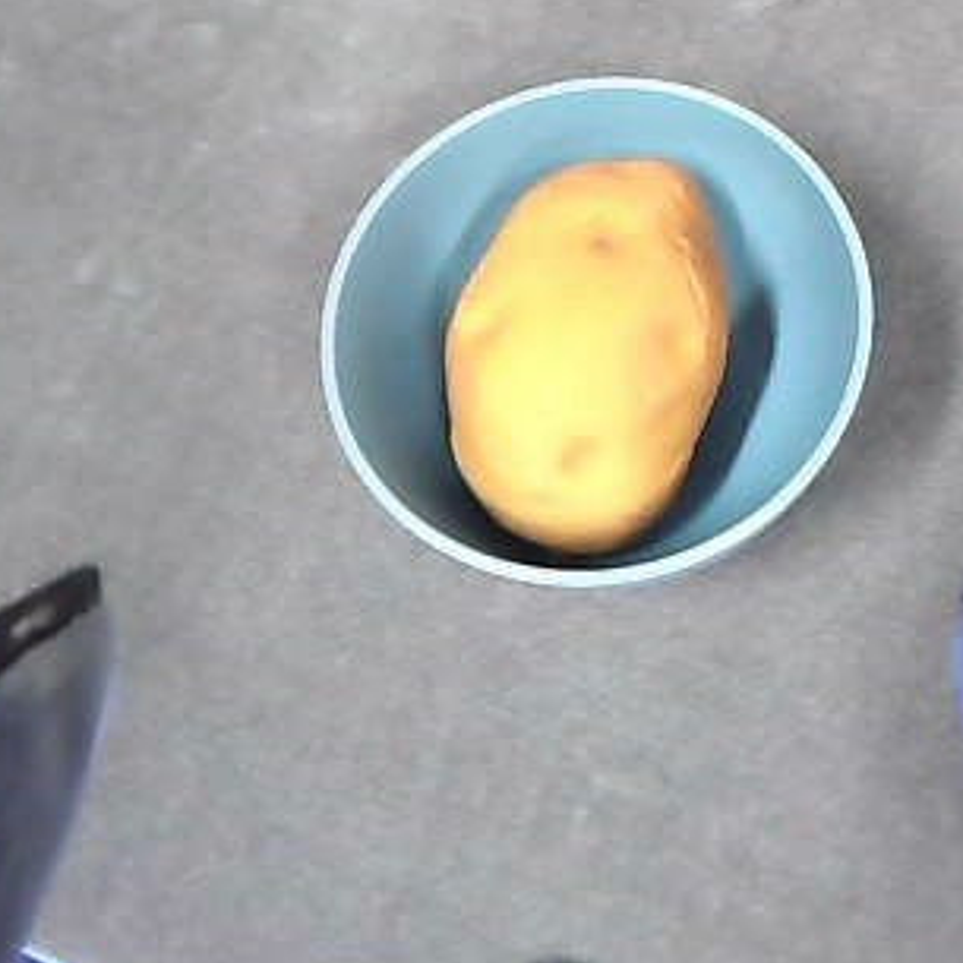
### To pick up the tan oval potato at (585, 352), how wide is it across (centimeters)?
6.1 cm

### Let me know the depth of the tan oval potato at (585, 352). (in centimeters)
30.3 cm

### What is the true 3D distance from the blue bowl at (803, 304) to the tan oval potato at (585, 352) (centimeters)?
6.0 cm

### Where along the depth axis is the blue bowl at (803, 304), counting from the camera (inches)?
13.1 in

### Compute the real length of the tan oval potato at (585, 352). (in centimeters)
9.1 cm

